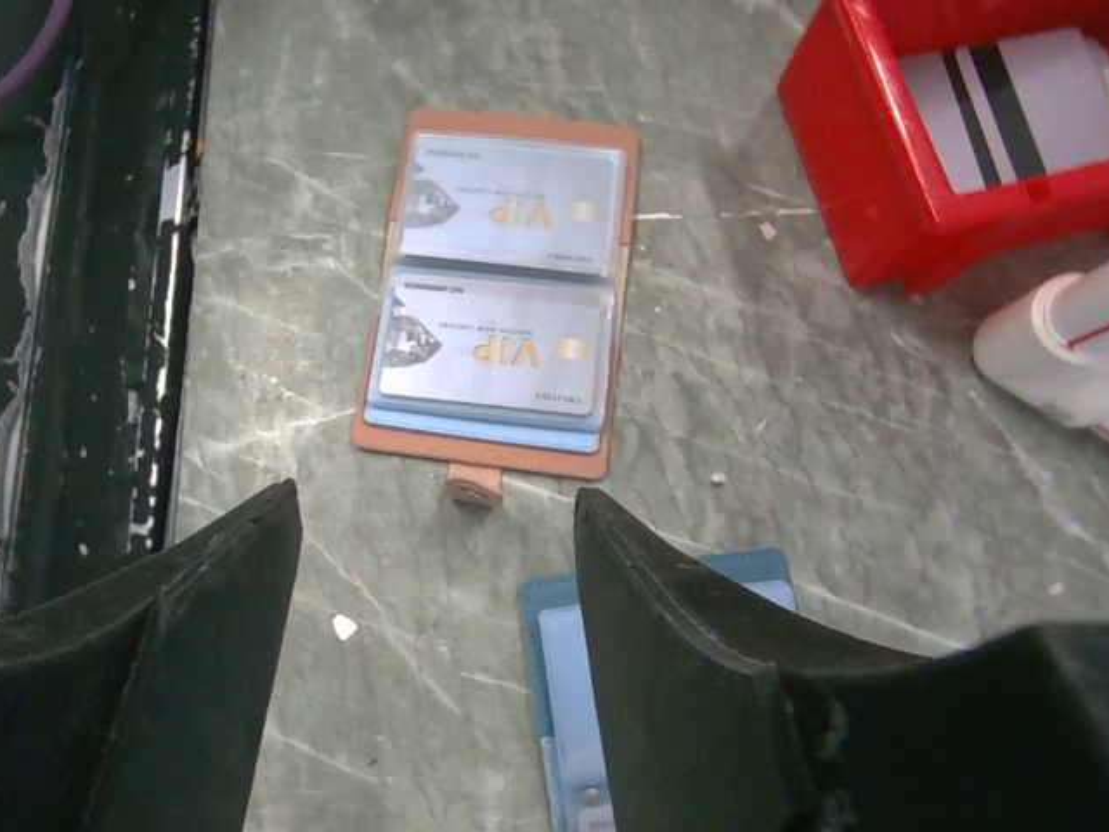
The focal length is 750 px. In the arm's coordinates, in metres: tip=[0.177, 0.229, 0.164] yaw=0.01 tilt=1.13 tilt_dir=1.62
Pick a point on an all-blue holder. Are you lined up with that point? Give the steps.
All-blue holder: pixel (557, 654)
Where the gripper would land if lowered straight down: (478, 558)
Offset right in the image ~ 0.030 m
Offset up in the image ~ -0.036 m
Image right, in the arm's axes = (cos(yaw), sin(yaw)) = (cos(0.01), sin(0.01)) = (1.000, 0.010)
Image up, in the arm's axes = (-sin(yaw), cos(yaw)) = (-0.010, 1.000)
Move = offset right * image right + offset up * image up = 0.030 * (1.000, 0.010) + (-0.036) * (-0.010, 1.000) = (0.030, -0.036) m
Target = tip + move = (0.177, 0.229) + (0.030, -0.036) = (0.207, 0.193) m
Length of the move = sqrt(0.030**2 + (-0.036)**2) = 0.047 m
Lined up (within 0.02 m)? 0.047 >= 0.02, so no
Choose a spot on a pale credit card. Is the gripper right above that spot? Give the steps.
Pale credit card: pixel (491, 342)
Where the gripper would land if lowered straight down: (478, 558)
Offset right in the image ~ 0.007 m
Offset up in the image ~ 0.086 m
Image right, in the arm's axes = (cos(yaw), sin(yaw)) = (cos(0.01), sin(0.01)) = (1.000, 0.010)
Image up, in the arm's axes = (-sin(yaw), cos(yaw)) = (-0.010, 1.000)
Move = offset right * image right + offset up * image up = 0.007 * (1.000, 0.010) + 0.086 * (-0.010, 1.000) = (0.006, 0.086) m
Target = tip + move = (0.177, 0.229) + (0.006, 0.086) = (0.183, 0.315) m
Length of the move = sqrt(0.006**2 + 0.086**2) = 0.086 m
Lined up (within 0.02 m)? 0.086 >= 0.02, so no
